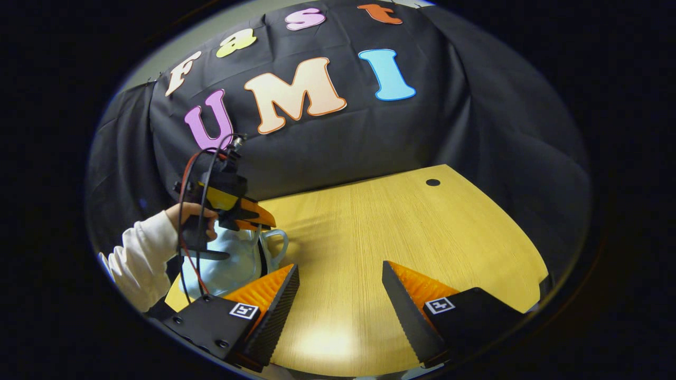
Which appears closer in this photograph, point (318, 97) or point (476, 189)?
point (476, 189)

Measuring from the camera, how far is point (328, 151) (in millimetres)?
656

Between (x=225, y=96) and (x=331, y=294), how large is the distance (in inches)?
35.71

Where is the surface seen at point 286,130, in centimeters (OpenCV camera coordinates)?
(-20.7, -29.5, 60.6)

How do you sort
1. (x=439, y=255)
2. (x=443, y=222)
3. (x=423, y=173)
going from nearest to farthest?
(x=439, y=255)
(x=443, y=222)
(x=423, y=173)

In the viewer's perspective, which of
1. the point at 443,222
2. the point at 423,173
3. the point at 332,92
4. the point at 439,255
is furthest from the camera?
the point at 423,173

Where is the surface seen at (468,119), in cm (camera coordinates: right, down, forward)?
(63.1, -41.7, 54.7)

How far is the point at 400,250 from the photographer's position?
0.361 metres

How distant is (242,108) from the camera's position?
0.540 m

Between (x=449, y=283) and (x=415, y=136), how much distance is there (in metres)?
0.623

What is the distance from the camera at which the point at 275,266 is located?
34.4 centimetres

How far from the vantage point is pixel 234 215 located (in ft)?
0.832

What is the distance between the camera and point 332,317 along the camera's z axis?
247 mm

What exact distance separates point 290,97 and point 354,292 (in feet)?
2.435

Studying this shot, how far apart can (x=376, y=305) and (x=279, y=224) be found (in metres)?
0.460

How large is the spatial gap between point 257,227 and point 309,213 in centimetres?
30.5

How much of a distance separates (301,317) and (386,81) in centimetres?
88.1

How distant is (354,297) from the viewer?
0.281 metres

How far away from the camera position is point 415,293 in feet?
0.281

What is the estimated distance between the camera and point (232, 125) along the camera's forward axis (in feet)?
1.866

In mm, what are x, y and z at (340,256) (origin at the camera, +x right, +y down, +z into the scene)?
(5, 173, 397)

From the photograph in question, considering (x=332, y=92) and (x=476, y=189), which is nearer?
(x=476, y=189)
